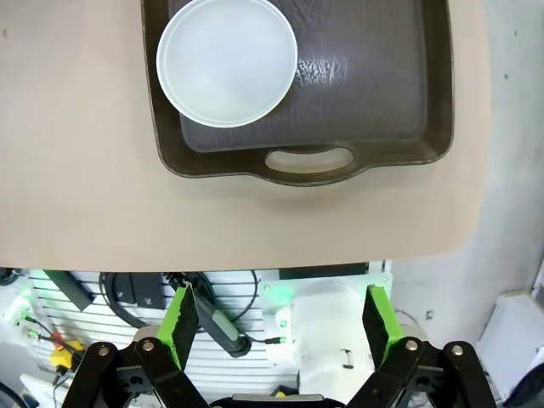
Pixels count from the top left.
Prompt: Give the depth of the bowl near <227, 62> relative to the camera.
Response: 0.264 m.

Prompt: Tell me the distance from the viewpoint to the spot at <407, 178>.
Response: 0.307 m.

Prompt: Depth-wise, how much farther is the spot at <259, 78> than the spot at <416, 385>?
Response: 0.178 m.

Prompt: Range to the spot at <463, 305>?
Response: 1.478 m.

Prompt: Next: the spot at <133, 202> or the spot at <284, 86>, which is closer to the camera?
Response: The spot at <284, 86>.

